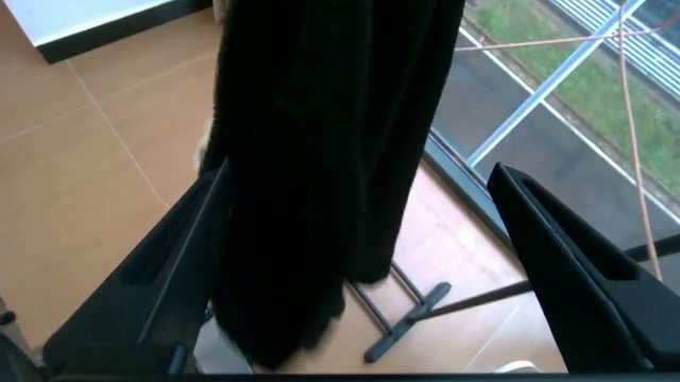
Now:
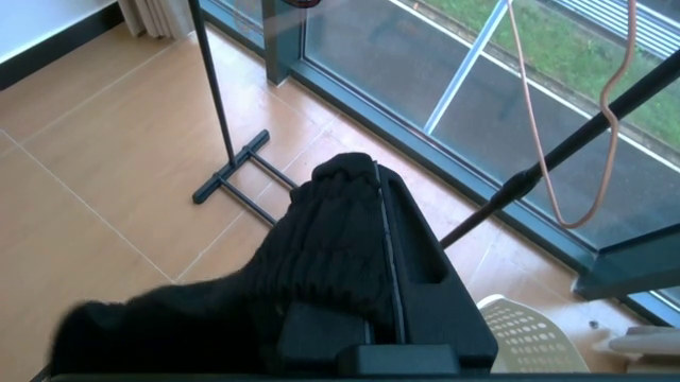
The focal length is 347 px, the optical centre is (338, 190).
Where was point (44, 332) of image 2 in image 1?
[80, 283]
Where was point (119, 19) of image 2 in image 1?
[207, 3]
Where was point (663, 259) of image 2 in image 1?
out of view
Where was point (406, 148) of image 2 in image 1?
[457, 185]
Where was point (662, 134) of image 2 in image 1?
out of view
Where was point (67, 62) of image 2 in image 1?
[154, 34]
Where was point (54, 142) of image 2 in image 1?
[126, 107]
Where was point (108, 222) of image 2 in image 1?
[158, 193]
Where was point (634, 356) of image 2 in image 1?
out of view
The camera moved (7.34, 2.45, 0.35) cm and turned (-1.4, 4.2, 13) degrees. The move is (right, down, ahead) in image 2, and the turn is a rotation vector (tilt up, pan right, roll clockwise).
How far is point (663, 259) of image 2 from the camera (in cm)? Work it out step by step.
In image 1: out of view, so can't triangulate
Estimated depth ≈ 94.1 cm
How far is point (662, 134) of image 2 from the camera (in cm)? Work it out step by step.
In image 1: out of view, so can't triangulate
Estimated depth ≈ 81.6 cm
